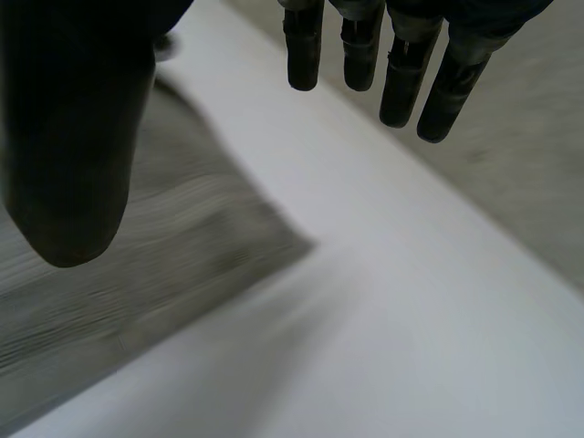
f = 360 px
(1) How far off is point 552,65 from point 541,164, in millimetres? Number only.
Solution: 155
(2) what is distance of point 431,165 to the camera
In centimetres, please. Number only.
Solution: 70.3
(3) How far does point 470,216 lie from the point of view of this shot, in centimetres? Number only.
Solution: 62.6
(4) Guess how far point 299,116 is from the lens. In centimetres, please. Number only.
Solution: 60.0
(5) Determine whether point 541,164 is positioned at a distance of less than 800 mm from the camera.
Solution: yep
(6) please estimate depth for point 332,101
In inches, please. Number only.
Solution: 28.4
